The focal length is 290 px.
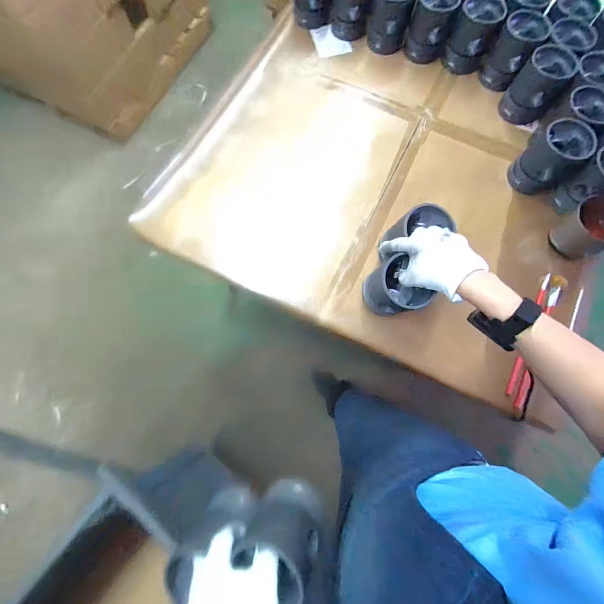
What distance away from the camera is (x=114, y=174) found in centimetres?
183.0

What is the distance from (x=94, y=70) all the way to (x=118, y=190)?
0.607 metres

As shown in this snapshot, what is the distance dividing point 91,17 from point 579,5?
76.19 inches

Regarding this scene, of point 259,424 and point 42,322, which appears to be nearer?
point 259,424

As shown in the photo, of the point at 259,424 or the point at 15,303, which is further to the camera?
the point at 15,303

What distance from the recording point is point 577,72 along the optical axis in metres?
0.605

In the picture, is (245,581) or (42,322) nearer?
(245,581)

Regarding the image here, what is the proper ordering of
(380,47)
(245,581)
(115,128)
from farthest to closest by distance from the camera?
(115,128)
(380,47)
(245,581)

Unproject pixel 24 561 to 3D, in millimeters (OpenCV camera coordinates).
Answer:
(-1233, 1152, 1290)

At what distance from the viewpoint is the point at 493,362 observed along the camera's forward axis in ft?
1.814

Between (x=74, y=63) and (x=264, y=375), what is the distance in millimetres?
1860

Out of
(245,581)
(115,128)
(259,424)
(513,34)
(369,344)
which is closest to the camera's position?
(245,581)

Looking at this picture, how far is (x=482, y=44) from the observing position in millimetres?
698

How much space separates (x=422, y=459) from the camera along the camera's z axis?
0.480 meters

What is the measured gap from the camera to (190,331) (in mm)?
1508

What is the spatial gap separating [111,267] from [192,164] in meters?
1.582

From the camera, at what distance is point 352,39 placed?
0.779m

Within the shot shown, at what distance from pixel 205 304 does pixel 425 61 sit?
1254 mm

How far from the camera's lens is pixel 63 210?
178.4cm

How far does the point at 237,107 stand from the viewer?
2.198ft

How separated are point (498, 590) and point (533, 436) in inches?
20.58

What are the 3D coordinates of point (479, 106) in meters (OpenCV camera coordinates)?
(0.420, -0.461, 0.686)

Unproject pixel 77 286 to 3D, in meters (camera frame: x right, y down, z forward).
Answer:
(-1.362, -0.094, 1.765)
